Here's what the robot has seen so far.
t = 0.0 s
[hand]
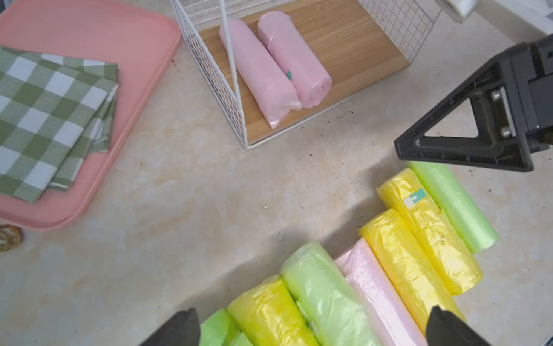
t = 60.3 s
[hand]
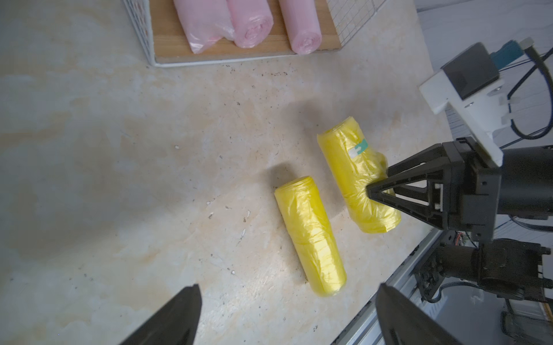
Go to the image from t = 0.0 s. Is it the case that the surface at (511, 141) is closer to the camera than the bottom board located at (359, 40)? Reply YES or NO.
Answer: YES.
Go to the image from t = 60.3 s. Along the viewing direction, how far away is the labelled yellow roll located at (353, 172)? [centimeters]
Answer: Roughly 22.5 centimeters.
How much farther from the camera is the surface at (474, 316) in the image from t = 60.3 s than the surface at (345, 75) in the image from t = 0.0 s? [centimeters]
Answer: 11.9 centimeters.
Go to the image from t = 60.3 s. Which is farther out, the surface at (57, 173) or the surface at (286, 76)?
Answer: The surface at (286, 76).
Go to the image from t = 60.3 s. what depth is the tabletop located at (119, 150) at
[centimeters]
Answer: Roughly 17.9 centimeters.
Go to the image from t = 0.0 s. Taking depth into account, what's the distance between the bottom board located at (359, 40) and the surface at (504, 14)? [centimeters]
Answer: Roughly 26.1 centimeters.
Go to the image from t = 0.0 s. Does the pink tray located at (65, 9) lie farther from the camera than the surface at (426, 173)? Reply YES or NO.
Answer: YES.
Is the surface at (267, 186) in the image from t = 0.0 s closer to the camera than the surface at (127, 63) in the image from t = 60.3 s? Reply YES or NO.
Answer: NO.
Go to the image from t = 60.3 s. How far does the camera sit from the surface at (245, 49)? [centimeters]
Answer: Roughly 23.3 centimeters.
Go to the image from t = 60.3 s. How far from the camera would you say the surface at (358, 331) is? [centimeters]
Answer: Roughly 29.6 centimeters.
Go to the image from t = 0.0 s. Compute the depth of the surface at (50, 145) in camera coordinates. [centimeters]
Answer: Roughly 31.3 centimeters.
